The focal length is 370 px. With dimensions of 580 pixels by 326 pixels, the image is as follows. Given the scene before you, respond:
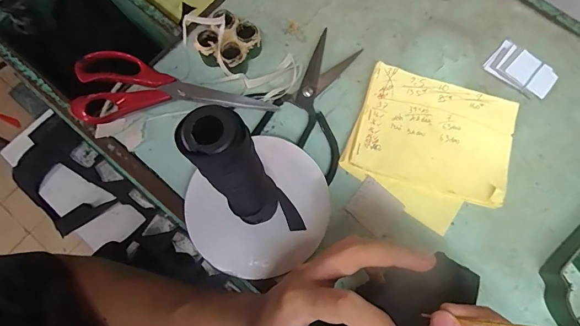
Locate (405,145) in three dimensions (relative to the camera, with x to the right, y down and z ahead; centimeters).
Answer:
(11.7, -1.8, 37.8)

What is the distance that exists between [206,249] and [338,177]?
0.146 m

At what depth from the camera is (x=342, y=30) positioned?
0.424m

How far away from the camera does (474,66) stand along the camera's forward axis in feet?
1.316

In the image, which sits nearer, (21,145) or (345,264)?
(345,264)

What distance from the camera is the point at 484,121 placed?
382 mm

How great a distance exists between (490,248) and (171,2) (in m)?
0.620

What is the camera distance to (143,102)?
15.20 inches

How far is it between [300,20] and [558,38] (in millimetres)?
290

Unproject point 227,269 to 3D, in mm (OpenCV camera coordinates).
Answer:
(-58, 99, 348)

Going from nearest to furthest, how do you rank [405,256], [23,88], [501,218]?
[405,256]
[501,218]
[23,88]

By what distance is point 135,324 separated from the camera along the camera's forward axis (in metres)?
0.359

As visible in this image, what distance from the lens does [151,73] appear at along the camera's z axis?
1.312ft

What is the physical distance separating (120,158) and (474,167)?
1.175ft

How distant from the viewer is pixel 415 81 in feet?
1.293

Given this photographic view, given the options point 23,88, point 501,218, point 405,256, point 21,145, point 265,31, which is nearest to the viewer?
point 405,256

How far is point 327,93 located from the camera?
400mm

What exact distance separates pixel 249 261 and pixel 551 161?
31.9 centimetres

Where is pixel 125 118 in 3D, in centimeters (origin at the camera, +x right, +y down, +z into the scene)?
(-17.2, -4.7, 39.0)

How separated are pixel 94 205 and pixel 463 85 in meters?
0.645

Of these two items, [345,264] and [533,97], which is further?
[533,97]

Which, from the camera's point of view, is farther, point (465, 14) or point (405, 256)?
point (465, 14)

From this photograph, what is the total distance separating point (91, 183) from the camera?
708mm
